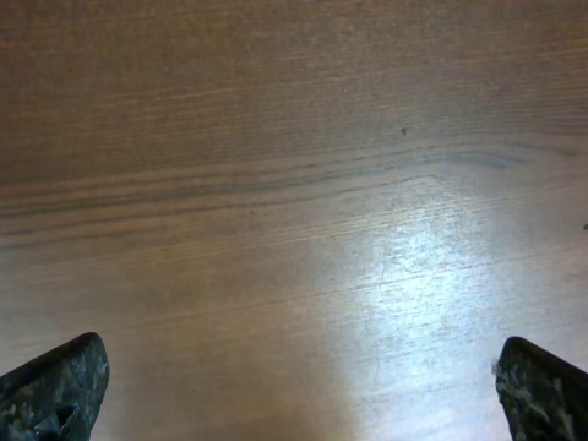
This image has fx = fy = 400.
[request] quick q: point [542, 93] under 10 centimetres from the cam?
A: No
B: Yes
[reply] A
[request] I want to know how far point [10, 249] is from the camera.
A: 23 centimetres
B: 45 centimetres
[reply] A
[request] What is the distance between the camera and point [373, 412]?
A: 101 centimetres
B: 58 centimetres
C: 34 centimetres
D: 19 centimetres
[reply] C
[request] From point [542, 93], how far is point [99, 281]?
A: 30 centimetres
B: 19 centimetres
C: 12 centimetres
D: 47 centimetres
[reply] A
